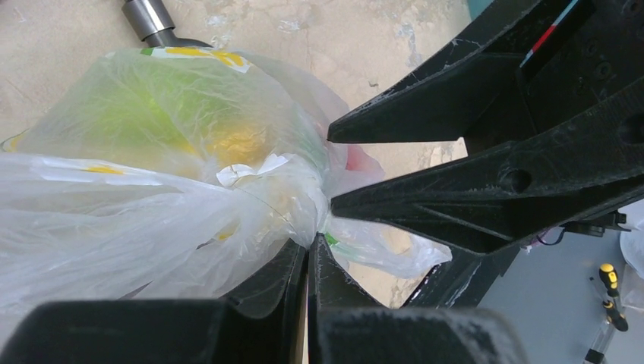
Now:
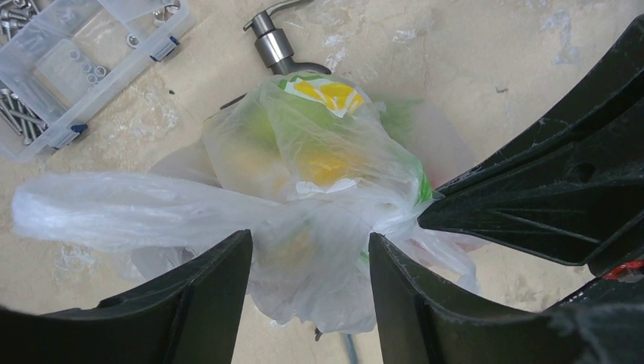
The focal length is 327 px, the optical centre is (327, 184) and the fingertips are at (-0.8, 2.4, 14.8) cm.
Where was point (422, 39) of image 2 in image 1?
[305, 31]
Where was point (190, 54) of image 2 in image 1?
[17, 11]
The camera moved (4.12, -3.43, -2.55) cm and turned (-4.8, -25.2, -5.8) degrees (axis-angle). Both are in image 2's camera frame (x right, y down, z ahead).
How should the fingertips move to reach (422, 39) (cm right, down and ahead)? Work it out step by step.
Match in image 1: (305, 31)
Lens distortion: small
With the camera's turn undone = (305, 31) rotated by (4.8, 25.2, 5.8) degrees = (477, -13)
Disparity in x = 477 − 422 = 55 px
Pixels from centre = 477 − 327 = 150 px
Depth = (focal length × move right − pixels from centre × move ahead) ÷ disparity = (327 × 4.12 − 150 × (-2.55)) ÷ 55 = (1347.24 − (-382.5)) ÷ 55 = 1729.74 ÷ 55 = 31.4 cm
Right of the camera ≈ 9.3 cm
Down from the camera ≈ -14.2 cm
Offset = (right, down, depth) − fingertips = (9.3, -14.2, 31.4) − (-0.8, 2.4, 14.8) = (10.1, -16.6, 16.6) cm
If I closed now, would that point be between the fingertips? no
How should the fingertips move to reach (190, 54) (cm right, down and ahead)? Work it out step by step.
Match in image 1: (17, 11)
Lens distortion: small
With the camera's turn undone = (17, 11) rotated by (4.8, 25.2, 5.8) degrees = (227, 2)
Disparity in y = 2 − 54 = -52 px
Pixels from centre = 2 − 184 = -182 px
Depth = (focal length × move down − pixels from centre × move ahead) ÷ disparity = (327 × (-3.43) − (-182) × (-2.55)) ÷ (-52) = (-1121.61 − 464.1) ÷ (-52) = -1585.71 ÷ (-52) = 30.5 cm
Right of the camera ≈ -12.9 cm
Down from the camera ≈ -12.2 cm
Offset = (right, down, depth) − fingertips = (-12.9, -12.2, 30.5) − (-0.8, 2.4, 14.8) = (-12.1, -14.6, 15.7) cm
If I closed now, would that point be between the fingertips? no
